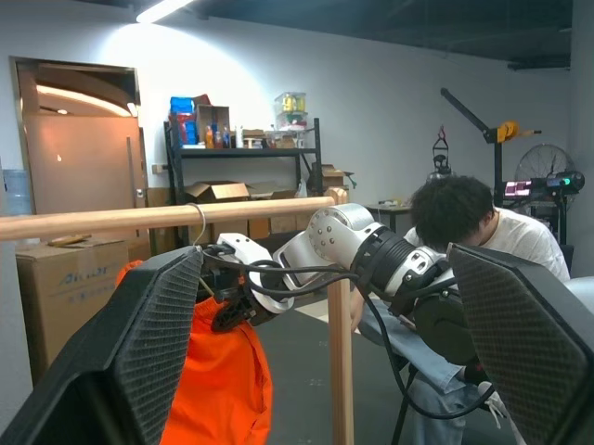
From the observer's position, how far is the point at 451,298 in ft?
0.974

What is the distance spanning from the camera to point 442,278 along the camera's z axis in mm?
319

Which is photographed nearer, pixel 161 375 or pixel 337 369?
pixel 161 375

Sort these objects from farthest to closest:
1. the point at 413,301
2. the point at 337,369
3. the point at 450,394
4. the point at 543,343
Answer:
the point at 450,394, the point at 337,369, the point at 413,301, the point at 543,343

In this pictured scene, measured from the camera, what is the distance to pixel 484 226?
89.1 centimetres

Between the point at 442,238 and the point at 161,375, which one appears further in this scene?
the point at 442,238

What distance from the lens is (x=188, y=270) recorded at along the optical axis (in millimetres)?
93

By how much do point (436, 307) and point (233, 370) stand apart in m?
0.231

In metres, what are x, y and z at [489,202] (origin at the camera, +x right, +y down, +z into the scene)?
(0.472, -0.055, 0.899)

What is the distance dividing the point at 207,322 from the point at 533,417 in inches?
14.23

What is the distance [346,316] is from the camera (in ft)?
2.224

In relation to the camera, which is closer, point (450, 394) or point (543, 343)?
point (543, 343)

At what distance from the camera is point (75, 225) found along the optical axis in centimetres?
42.3

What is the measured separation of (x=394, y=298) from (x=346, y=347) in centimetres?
40.0

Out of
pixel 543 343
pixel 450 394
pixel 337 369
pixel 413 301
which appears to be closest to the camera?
pixel 543 343

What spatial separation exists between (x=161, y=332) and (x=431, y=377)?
3.458 feet

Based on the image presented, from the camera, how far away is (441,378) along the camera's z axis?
957 millimetres

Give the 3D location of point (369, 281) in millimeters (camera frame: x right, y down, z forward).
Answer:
(70, 56, 358)

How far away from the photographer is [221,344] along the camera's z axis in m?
0.397

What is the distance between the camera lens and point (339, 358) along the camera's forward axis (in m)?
0.709

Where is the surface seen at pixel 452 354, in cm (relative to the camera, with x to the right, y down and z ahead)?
(12.5, 10.6, 29.5)

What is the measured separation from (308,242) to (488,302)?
1.085 ft
